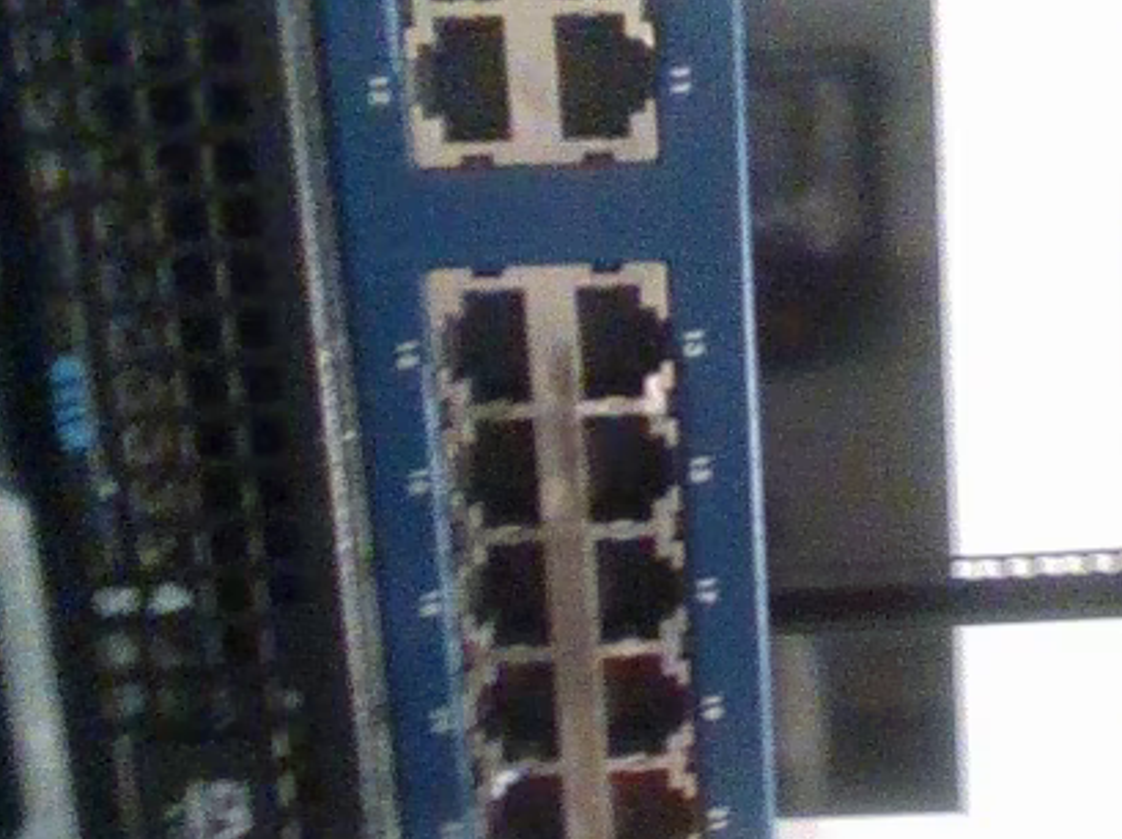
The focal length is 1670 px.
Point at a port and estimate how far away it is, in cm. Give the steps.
Pixel: (637, 579)
Opposite edges: (639, 541), (639, 637)
Apparent size = 637 - 541 = 96 px
True size ≈ 1.1 cm
Depth = focal length · true size / apparent size = 1670 · 1.1 / 96 = 19.1 cm
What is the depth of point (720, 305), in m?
0.181
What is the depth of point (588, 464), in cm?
18.6
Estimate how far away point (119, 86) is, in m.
0.165
